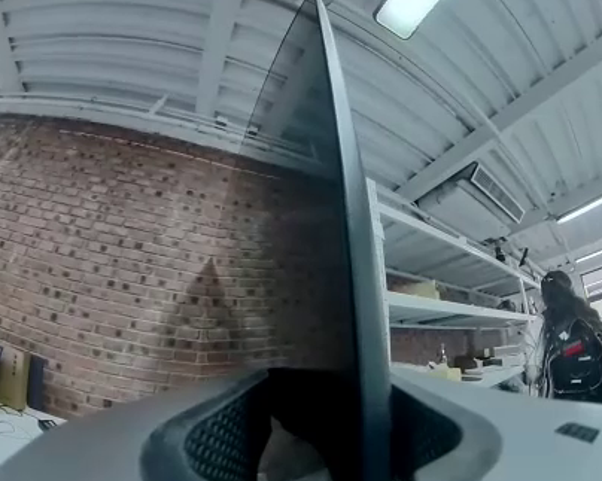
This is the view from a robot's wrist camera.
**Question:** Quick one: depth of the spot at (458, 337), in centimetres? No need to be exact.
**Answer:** 175 cm

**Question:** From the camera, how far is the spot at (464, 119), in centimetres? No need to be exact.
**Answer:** 145 cm

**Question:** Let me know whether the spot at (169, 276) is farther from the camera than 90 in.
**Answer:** no

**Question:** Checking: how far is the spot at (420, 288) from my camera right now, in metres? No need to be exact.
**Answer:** 1.18 m

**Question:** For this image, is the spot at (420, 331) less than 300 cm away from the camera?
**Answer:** yes

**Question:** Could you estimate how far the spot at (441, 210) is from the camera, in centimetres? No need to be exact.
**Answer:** 202 cm

